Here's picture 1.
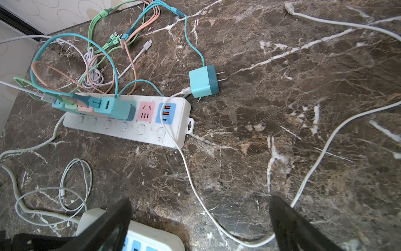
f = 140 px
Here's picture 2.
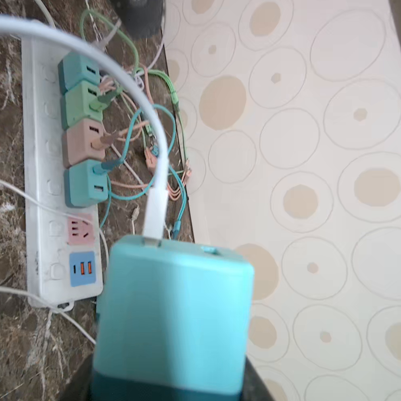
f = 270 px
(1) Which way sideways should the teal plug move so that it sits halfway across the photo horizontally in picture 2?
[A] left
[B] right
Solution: [B]
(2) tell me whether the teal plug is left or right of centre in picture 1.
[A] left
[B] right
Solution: [A]
